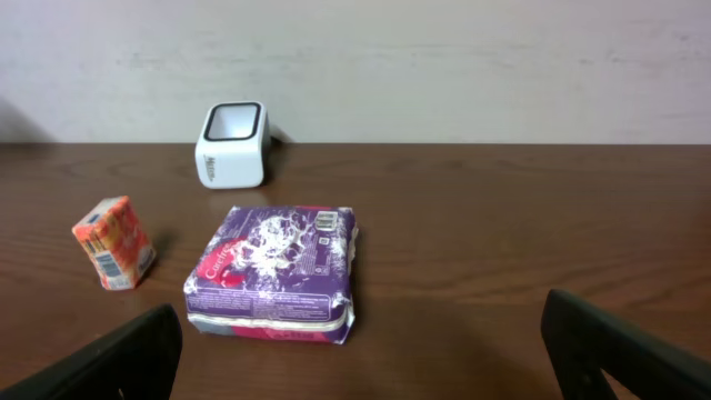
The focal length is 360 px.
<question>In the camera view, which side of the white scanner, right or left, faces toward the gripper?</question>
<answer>Right</answer>
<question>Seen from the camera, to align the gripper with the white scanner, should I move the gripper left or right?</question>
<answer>Left</answer>
